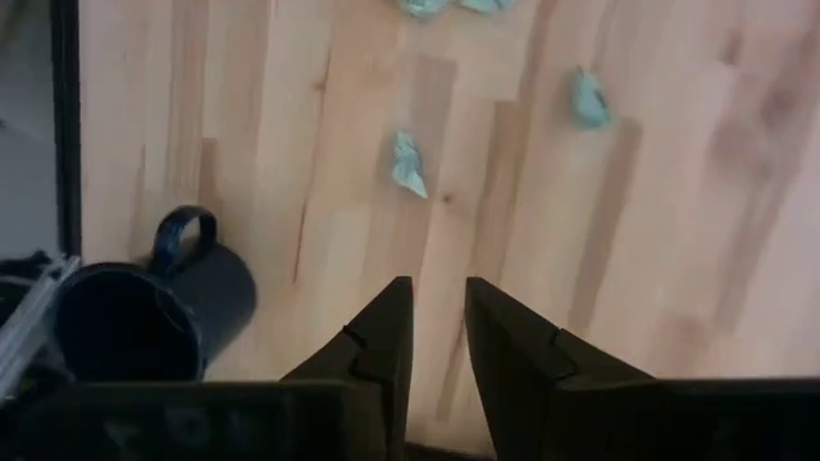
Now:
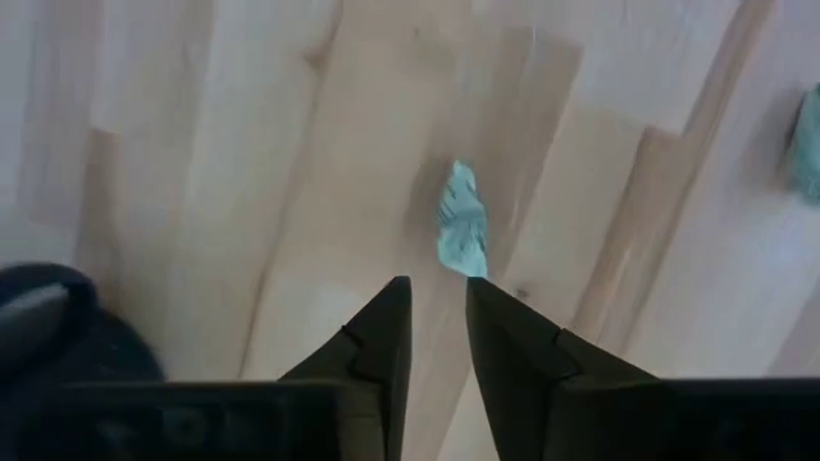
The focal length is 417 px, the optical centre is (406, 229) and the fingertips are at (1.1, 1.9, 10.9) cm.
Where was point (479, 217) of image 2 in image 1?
[415, 158]
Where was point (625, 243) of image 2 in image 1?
[498, 165]
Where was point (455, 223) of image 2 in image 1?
[402, 162]
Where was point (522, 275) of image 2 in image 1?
[445, 189]
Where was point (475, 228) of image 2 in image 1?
[413, 164]
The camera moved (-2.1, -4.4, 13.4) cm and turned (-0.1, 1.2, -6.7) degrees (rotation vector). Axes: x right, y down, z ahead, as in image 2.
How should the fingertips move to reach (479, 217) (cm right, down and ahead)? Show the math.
Same point in image 1: (415, 158)
Lens distortion: small
Without the rotation = (415, 158) rotated by (0.1, -1.2, 6.7) degrees = (415, 158)
Disparity in x = 415 - 479 = -64 px
Pixels from centre = 415 - 406 = 9 px
Depth = (focal length × move right - pixels from centre × move ahead) / disparity = (417 × (-2.1) - 9 × 13.4) / (-64) = (-875.7 - 120.6) / (-64) = -996.3 / (-64) = 15.6 cm
Right of the camera = (x - centre x) × depth / focal length = (479 - 406) × 15.6 / 417 = 2.7 cm
Down from the camera = (y - centre y) × depth / focal length = (217 - 229) × 15.6 / 417 = -0.4 cm
From the fingertips = (right, down, depth) - fingertips = (2.7, -0.4, 15.6) - (1.1, 1.9, 10.9) = (1.6, -2.3, 4.7) cm
Between the fingers? no
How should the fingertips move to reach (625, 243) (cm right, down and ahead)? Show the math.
Same point in image 1: (498, 165)
Lens distortion: small
Without the rotation = (498, 165) rotated by (0.1, -1.2, 6.7) degrees = (496, 175)
Disparity in x = 496 - 625 = -129 px
Pixels from centre = 496 - 406 = 90 px
Depth = (focal length × move right - pixels from centre × move ahead) / disparity = (417 × (-2.1) - 90 × 13.4) / (-129) = (-875.7 - 1206) / (-129) = -2081.7 / (-129) = 16.1 cm
Right of the camera = (x - centre x) × depth / focal length = (625 - 406) × 16.1 / 417 = 8.5 cm
Down from the camera = (y - centre y) × depth / focal length = (243 - 229) × 16.1 / 417 = 0.5 cm
From the fingertips = (right, down, depth) - fingertips = (8.5, 0.5, 16.1) - (1.1, 1.9, 10.9) = (7.4, -1.4, 5.2) cm
Between the fingers? no
